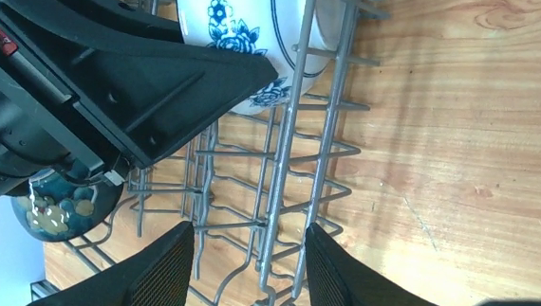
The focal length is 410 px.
Between the spot at (279, 10) and the spot at (410, 101), the one that lies farther from the camera is the spot at (410, 101).
Seen from the camera, the spot at (277, 9) lies at a depth of 20cm.
The distance from the camera to the spot at (525, 158) is 22cm.
Between the spot at (233, 184) and the spot at (408, 165), the distance is 16cm.
The spot at (410, 101) and the spot at (525, 158) sit about 7cm from each other.
From the lens, the spot at (307, 76) is about 22cm away.
